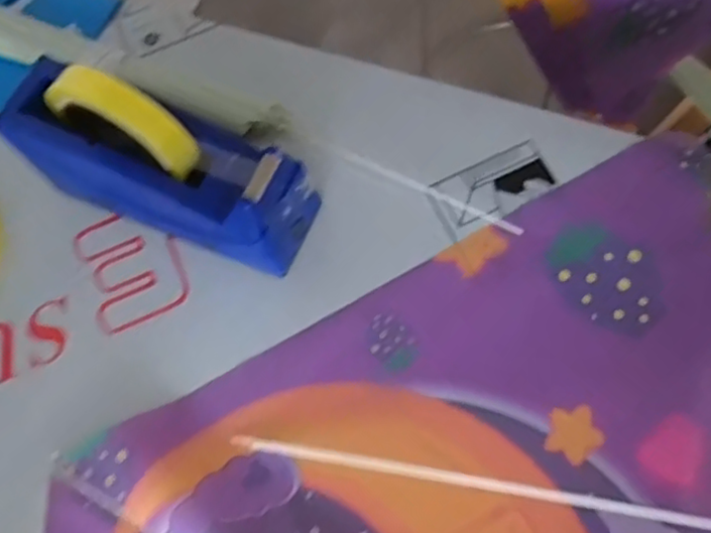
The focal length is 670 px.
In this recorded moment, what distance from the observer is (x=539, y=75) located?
0.735 meters

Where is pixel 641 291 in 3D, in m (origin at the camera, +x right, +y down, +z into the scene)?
(0.203, 0.018, 0.466)

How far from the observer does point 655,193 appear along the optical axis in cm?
49.0

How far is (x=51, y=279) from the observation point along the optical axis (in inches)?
20.57

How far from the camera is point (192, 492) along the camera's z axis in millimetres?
454

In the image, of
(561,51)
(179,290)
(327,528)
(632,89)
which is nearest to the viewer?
(327,528)

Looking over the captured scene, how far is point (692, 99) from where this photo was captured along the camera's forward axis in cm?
100.9

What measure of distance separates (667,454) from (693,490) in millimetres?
25

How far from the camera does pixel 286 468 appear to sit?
0.452 metres

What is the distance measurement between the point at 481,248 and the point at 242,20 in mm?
828

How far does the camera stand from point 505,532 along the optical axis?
42.4cm

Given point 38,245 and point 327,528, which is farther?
point 38,245

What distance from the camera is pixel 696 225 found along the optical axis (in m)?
0.487

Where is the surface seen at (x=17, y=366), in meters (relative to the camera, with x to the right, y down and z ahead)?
(-0.241, 0.071, 0.501)

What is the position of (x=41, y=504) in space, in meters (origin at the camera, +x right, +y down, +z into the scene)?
(-0.206, 0.157, 0.464)

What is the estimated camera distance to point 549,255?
48.4 cm

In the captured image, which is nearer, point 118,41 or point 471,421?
point 471,421

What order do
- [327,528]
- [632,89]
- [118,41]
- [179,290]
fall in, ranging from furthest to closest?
[632,89], [118,41], [179,290], [327,528]

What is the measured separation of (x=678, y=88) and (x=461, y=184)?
685mm

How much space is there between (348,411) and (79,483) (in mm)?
182

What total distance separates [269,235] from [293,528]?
0.188 m

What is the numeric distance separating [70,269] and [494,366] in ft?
1.065

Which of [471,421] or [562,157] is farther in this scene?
[562,157]
